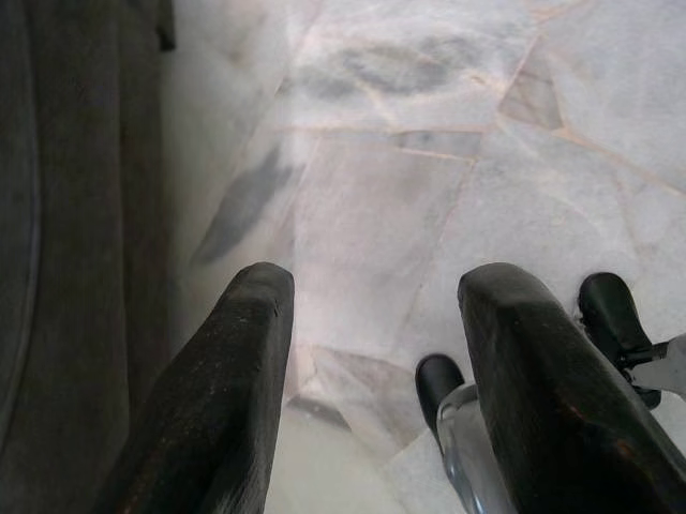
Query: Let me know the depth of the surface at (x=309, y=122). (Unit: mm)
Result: I'd say 704 millimetres.
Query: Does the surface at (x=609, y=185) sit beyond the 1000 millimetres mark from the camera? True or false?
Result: false
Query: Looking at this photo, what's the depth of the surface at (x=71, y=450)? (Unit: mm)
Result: The depth is 392 millimetres.
